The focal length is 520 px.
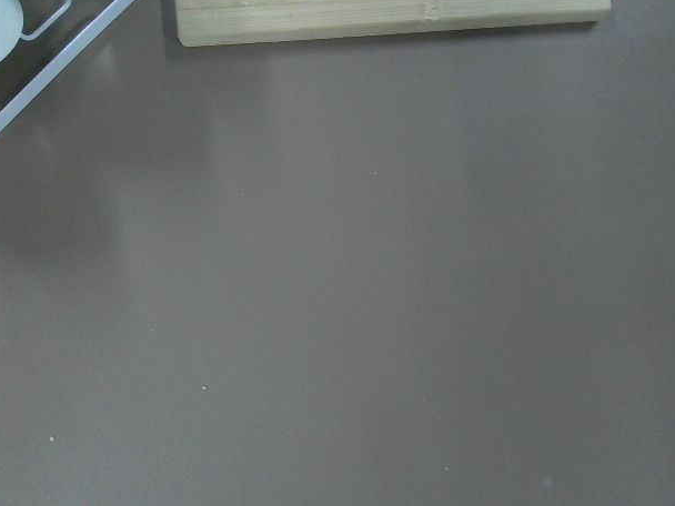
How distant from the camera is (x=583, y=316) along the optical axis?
15.62 inches

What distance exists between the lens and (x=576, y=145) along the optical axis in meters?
0.403

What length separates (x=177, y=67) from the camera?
1.257 ft

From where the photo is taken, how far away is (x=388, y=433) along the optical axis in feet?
1.251

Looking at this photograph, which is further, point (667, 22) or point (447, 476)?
point (667, 22)

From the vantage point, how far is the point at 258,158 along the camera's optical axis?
0.384 m

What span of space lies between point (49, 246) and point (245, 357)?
0.161m

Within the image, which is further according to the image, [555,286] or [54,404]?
[555,286]

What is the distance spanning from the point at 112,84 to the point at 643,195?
0.414m

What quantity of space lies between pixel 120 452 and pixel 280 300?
155 mm

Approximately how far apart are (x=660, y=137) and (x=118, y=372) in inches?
17.80

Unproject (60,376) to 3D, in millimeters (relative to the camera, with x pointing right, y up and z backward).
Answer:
(-195, -87, -366)

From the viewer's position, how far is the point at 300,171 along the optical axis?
1.266 ft

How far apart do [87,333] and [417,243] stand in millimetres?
248

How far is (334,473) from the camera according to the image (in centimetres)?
37.7

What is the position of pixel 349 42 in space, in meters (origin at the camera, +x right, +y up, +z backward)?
(0.009, 0.160, -0.394)

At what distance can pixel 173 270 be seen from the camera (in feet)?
1.232

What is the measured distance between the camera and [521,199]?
1.304ft

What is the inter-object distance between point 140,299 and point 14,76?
0.599 feet

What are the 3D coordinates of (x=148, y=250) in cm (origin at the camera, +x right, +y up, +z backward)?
(-13.7, 0.2, -37.5)

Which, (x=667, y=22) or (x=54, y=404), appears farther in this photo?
(x=667, y=22)
